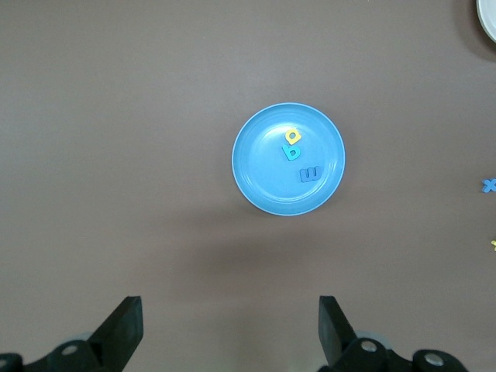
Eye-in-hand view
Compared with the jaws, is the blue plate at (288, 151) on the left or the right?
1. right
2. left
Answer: 1
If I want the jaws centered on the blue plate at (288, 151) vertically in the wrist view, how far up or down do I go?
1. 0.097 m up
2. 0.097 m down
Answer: 1
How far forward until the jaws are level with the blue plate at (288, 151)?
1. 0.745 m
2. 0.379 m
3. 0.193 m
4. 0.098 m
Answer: 2
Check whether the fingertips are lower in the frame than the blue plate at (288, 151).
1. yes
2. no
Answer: 1
